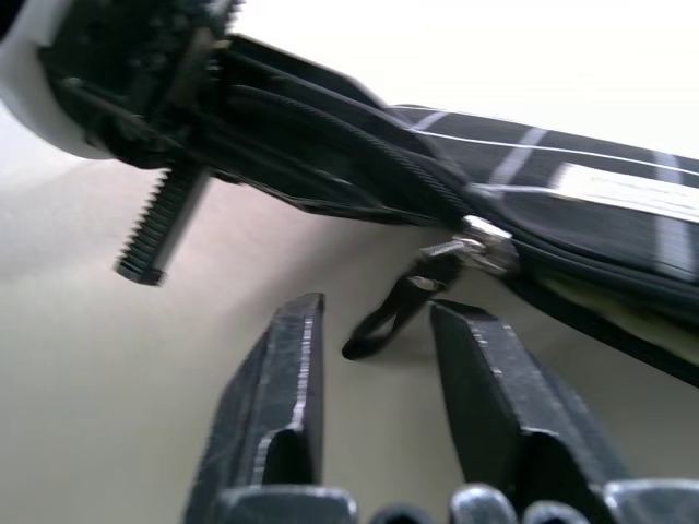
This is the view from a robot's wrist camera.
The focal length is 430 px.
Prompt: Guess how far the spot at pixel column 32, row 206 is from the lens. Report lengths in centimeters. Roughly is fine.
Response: Approximately 22 centimeters.

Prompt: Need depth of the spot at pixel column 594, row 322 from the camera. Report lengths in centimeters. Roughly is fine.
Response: Approximately 10 centimeters.

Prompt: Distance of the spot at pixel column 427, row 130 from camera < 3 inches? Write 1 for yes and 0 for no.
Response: 0

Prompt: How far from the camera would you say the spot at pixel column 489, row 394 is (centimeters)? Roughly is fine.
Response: Approximately 7 centimeters.

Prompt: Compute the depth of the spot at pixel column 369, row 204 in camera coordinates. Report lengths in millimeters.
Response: Approximately 113 millimeters.

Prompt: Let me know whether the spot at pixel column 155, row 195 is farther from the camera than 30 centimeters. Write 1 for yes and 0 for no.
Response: 0

